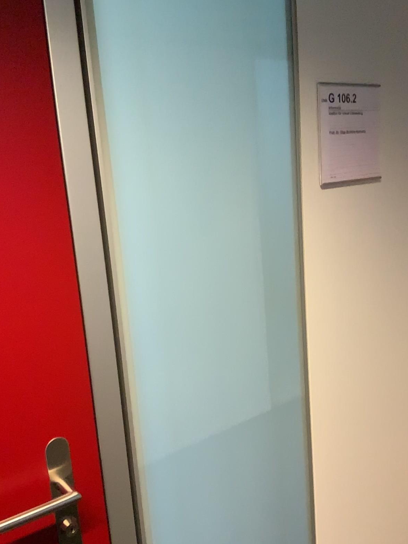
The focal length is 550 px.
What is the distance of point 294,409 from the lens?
4.17ft

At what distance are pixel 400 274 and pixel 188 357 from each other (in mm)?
697

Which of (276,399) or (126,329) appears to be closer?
(126,329)

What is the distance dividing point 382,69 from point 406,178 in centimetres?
28

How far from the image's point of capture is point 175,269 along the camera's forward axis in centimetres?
103

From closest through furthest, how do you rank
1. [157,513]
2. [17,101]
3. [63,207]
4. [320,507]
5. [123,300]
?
[17,101] → [63,207] → [123,300] → [157,513] → [320,507]

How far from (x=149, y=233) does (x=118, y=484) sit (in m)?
0.46

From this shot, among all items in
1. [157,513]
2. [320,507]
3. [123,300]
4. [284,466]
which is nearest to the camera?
[123,300]

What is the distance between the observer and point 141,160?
0.97 meters

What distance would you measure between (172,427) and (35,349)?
1.08 ft

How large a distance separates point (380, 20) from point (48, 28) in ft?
2.72

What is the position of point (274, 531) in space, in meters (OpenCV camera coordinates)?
(0.16, 0.60, 1.27)

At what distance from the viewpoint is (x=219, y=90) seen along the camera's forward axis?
105 centimetres

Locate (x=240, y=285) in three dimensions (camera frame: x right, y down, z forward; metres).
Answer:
(0.07, 0.03, 1.13)

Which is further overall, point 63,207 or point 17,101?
point 63,207

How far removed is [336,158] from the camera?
4.12 feet

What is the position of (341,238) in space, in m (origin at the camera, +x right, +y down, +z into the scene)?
(0.32, -0.08, 1.30)

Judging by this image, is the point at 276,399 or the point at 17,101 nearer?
the point at 17,101

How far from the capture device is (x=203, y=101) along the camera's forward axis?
103 cm

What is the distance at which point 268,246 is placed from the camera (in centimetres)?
117

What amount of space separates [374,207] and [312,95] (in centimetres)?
33

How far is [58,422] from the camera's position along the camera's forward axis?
0.91m

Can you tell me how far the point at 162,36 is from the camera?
96cm
